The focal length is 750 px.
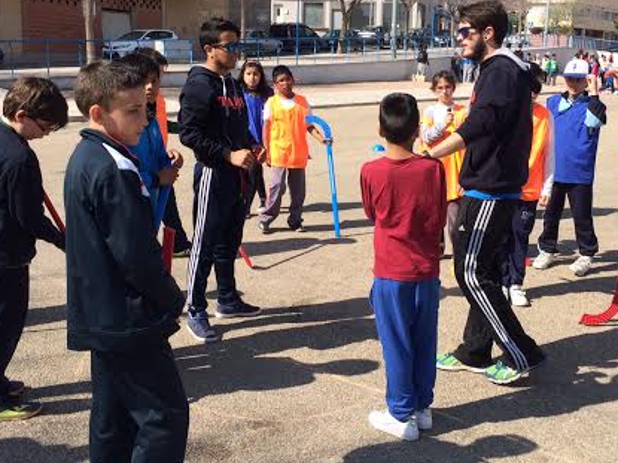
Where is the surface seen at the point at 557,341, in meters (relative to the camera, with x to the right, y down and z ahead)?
(1.56, 0.69, 4.74)

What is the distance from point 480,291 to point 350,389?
87cm

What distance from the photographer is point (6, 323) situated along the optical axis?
3.55 m

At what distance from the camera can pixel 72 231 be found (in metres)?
2.52

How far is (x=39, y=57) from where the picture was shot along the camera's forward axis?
30.2m

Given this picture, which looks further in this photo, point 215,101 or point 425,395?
point 215,101

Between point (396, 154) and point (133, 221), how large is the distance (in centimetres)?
137

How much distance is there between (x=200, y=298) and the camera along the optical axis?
15.4ft

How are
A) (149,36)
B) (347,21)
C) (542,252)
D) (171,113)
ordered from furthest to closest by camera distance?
(347,21)
(149,36)
(171,113)
(542,252)

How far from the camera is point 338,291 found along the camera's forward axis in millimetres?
5644

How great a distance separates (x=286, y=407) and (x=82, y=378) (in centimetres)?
116

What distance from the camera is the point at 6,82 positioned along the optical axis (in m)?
22.2

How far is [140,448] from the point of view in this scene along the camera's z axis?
8.62 feet

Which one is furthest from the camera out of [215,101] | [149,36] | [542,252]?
[149,36]

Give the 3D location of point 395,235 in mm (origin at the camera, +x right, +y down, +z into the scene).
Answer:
(388, 19, 3372)

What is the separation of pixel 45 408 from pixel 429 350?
6.31 ft

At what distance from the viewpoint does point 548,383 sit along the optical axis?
4.16 meters

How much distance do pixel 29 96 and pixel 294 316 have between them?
240cm

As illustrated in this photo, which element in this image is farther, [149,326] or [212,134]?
[212,134]

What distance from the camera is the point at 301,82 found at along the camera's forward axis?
30258mm

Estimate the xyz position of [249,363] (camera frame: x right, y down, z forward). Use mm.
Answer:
(-342, 760, 4361)

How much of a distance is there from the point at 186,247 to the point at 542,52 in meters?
41.7

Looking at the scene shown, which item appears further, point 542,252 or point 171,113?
point 171,113
